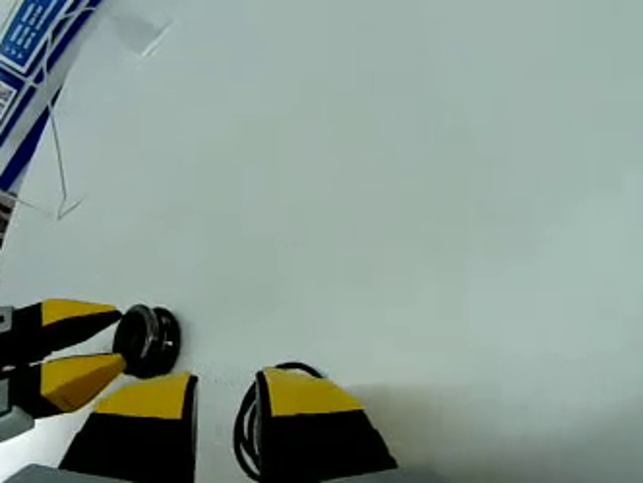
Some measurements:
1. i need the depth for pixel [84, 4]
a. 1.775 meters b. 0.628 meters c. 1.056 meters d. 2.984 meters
a
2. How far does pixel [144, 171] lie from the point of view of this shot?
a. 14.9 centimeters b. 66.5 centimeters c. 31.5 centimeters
c
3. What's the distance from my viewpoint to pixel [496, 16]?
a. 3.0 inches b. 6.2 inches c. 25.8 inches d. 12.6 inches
b
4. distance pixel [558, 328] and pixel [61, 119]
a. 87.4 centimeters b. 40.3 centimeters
a
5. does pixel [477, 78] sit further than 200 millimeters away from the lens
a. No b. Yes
a
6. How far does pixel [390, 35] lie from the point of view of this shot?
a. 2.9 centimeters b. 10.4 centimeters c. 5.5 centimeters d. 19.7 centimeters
d
